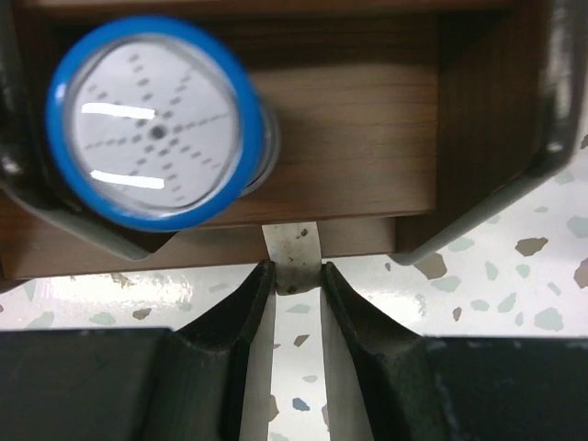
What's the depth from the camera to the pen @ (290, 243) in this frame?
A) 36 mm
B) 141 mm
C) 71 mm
B
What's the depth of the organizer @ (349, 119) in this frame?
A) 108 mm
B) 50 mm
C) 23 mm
A
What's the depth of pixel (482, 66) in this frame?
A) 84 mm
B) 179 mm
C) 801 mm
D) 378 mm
A
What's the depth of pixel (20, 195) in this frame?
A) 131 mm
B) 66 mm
B
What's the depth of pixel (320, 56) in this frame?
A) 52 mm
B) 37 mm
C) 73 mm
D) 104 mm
D
